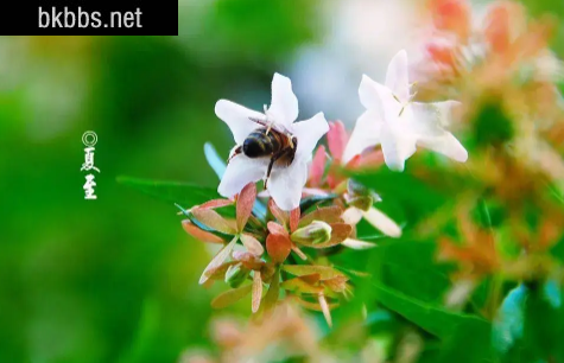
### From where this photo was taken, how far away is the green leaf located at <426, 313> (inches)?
9.4 inches

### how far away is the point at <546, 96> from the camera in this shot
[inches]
9.3 inches

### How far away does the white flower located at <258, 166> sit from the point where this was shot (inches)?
9.4 inches

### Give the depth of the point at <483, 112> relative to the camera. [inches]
8.8 inches

